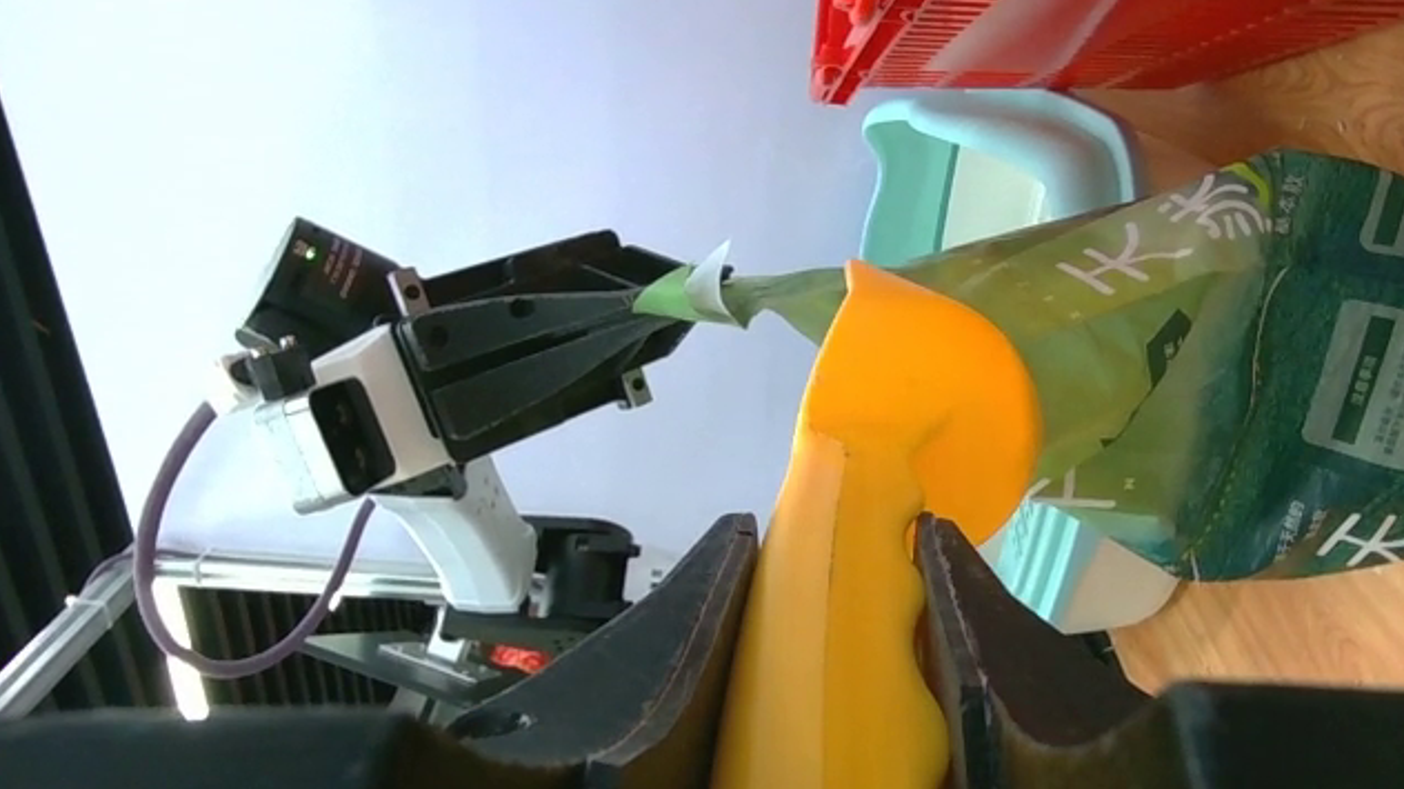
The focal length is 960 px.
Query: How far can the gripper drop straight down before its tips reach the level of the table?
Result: Roughly 26.4 centimeters.
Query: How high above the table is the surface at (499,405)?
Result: Roughly 36.7 centimeters.
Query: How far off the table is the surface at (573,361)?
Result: Roughly 34.0 centimeters.
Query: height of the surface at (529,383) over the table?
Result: Roughly 35.7 centimeters.
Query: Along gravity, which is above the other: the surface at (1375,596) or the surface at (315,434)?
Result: The surface at (315,434).
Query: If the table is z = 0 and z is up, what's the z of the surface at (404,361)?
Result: Roughly 40.4 centimeters.
